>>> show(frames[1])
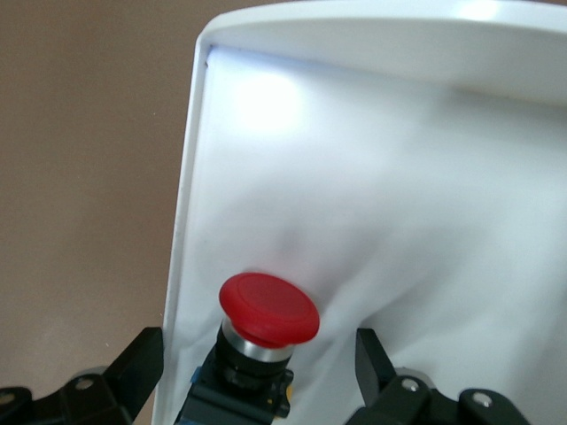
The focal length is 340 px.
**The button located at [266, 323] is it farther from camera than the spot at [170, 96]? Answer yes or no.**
No.

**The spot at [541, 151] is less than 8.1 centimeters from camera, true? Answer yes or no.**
No.

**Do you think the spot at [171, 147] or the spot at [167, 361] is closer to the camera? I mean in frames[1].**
The spot at [167, 361].

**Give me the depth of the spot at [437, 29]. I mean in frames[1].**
7.9 centimeters.

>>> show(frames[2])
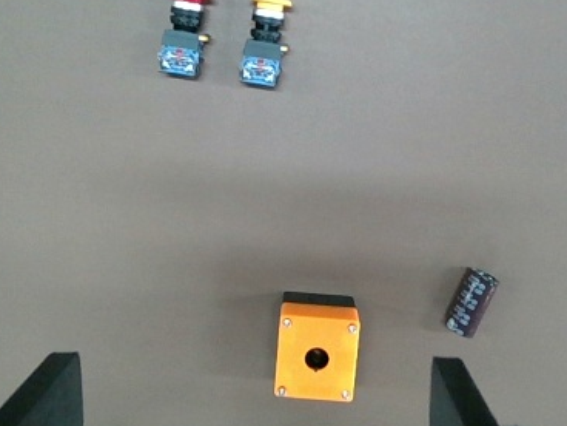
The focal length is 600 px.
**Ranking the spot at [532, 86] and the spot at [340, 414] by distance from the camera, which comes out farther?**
The spot at [340, 414].

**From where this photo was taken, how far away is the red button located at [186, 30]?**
53.4 centimeters.

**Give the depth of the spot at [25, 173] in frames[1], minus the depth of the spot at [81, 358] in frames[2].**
-33.6 centimeters.

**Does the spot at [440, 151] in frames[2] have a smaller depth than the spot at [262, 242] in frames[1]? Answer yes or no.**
No.

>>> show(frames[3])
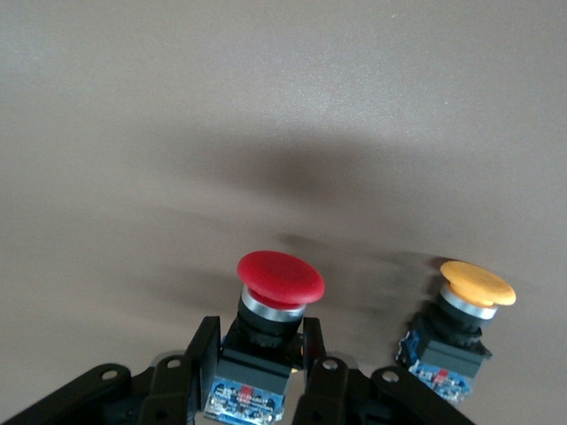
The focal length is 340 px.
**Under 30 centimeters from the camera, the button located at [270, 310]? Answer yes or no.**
Yes.

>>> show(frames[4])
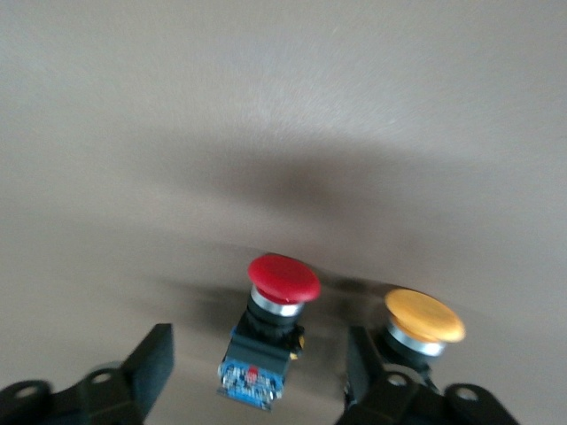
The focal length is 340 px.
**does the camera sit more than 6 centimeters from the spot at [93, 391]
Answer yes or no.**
Yes.

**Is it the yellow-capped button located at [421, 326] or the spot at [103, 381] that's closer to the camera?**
The spot at [103, 381].

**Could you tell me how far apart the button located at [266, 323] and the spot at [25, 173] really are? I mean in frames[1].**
28.8 centimeters.

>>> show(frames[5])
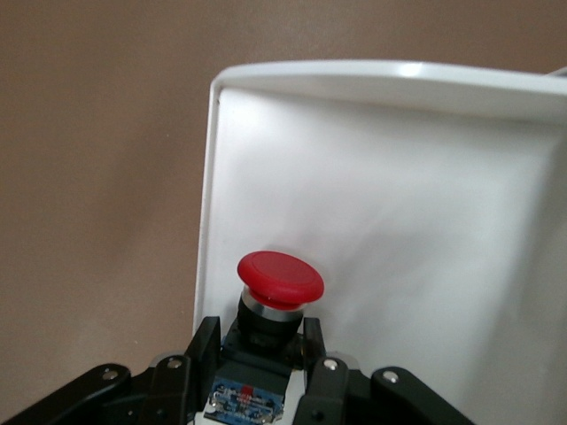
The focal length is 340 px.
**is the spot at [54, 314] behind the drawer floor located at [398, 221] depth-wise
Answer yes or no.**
Yes.

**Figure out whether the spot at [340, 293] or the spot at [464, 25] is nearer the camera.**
The spot at [340, 293].

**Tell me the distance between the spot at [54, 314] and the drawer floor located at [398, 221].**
36.5 centimeters.

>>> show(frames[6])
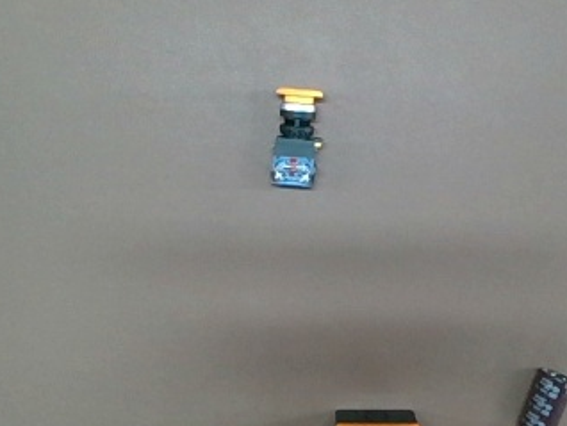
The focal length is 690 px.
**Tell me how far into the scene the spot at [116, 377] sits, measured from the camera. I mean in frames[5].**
10.8 centimeters.

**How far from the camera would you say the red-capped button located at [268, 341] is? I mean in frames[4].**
17.7 centimeters.

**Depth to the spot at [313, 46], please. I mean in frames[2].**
54.7 centimeters.

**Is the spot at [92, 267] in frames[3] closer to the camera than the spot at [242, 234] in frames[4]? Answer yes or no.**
No.

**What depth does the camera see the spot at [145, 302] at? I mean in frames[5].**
34.7 centimeters.

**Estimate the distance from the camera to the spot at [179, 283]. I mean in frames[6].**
60.6 centimeters.

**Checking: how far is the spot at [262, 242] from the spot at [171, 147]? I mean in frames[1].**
17.8 centimeters.

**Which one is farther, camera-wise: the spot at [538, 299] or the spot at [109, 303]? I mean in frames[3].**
The spot at [109, 303].

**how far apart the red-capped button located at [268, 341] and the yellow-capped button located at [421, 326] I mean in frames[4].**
7.6 centimeters.

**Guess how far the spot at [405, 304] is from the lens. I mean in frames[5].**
18.4 centimeters.

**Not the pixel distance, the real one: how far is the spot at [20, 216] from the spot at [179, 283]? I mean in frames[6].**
14.8 centimeters.

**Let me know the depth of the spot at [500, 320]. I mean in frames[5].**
17.9 centimeters.

